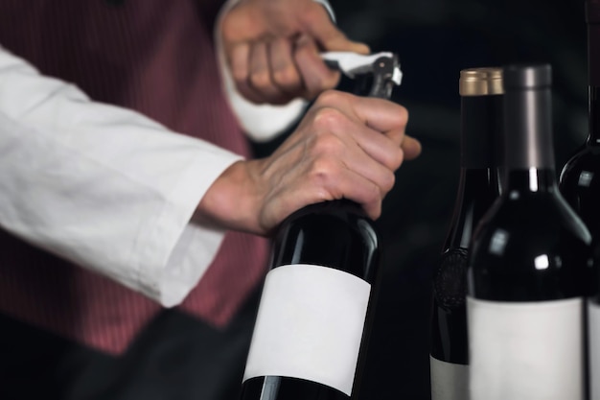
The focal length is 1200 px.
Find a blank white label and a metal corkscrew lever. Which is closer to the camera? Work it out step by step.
Blank white label: at (310, 325), depth ~ 73.9 cm
Metal corkscrew lever: at (368, 66), depth ~ 100.3 cm
Compare the depths: 73.9 < 100.3
Closer: blank white label
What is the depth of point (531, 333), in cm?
64.6
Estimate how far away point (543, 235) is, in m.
0.657
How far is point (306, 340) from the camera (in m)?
0.737
